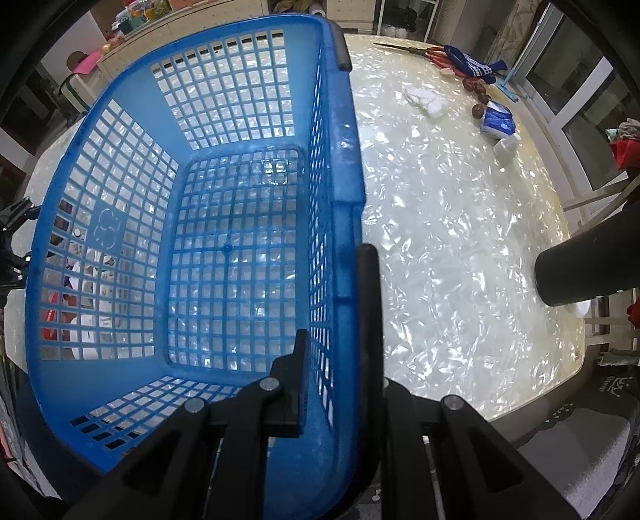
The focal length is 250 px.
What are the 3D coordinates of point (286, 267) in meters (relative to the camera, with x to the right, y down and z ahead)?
(-0.027, -0.006, 0.186)

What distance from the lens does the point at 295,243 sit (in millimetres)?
189

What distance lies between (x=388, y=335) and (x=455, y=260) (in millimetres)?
91

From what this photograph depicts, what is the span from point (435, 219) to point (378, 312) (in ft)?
0.591

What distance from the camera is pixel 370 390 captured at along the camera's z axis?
0.058 metres

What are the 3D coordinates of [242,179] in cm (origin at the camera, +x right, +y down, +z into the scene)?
(-7.2, -8.7, 20.5)

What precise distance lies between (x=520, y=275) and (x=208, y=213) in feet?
1.022

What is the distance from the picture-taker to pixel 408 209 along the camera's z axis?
207mm

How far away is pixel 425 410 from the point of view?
67 millimetres

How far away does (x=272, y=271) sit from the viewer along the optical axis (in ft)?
0.607

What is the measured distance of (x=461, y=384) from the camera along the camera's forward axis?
0.176 metres

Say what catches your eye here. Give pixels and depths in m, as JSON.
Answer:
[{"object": "blue plastic lattice basket", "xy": [224, 216], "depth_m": 0.197}]

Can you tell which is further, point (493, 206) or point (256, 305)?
point (493, 206)

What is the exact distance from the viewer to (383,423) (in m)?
0.059

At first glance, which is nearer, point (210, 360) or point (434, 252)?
point (210, 360)

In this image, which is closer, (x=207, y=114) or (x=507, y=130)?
(x=207, y=114)

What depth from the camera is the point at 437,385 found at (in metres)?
0.177

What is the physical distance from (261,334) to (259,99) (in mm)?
194
